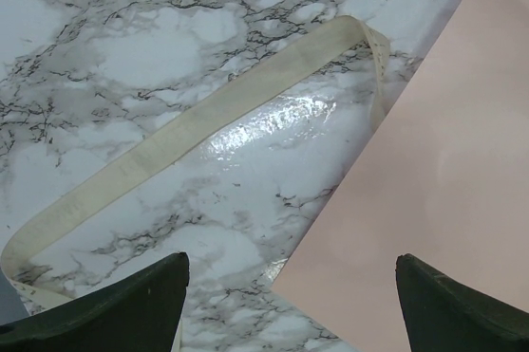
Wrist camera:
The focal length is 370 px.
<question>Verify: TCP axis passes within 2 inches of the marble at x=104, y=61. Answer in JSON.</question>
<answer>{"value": false}</answer>
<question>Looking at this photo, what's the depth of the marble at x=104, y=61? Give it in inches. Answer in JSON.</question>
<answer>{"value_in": 10.8}</answer>
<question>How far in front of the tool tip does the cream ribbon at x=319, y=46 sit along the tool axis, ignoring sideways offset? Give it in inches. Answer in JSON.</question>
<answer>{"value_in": 7.1}</answer>
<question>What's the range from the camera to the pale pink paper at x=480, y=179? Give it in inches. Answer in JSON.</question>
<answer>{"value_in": 11.0}</answer>
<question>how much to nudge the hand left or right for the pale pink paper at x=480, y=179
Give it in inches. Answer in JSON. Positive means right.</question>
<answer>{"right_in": 5.4}</answer>
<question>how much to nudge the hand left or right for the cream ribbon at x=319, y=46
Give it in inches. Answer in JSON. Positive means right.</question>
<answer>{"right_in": 0.6}</answer>
